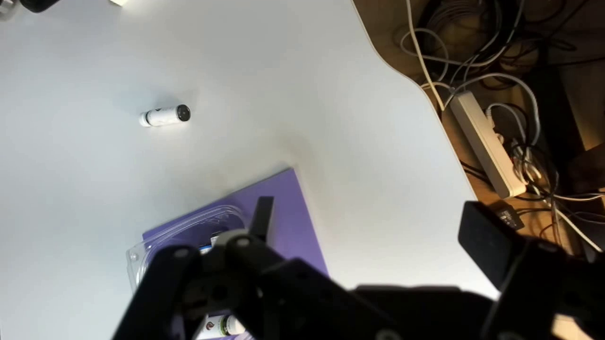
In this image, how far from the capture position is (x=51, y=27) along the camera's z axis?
0.675 meters

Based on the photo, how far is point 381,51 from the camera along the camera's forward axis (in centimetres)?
114.1

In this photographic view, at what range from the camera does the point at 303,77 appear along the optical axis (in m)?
0.432

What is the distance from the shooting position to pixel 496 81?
99.5cm

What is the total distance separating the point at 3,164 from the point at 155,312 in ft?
2.699

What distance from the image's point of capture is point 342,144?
401 millimetres

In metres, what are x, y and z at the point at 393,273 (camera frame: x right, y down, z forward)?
(0.093, 0.107, 0.363)

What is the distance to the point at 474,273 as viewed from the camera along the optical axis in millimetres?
334

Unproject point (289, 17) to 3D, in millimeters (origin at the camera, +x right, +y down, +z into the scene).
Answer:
(-20, -201, 451)

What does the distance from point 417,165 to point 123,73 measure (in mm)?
491

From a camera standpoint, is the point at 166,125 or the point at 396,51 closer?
the point at 166,125

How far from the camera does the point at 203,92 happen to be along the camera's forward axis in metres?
0.496

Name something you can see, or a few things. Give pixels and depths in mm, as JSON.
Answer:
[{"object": "container", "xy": [134, 259], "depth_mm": 496}]

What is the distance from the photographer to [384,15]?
45.46 inches

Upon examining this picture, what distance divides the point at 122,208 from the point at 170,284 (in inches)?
19.94

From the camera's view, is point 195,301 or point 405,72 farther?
point 405,72

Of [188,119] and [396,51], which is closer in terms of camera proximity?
[188,119]

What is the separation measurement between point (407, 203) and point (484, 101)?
31.10 inches
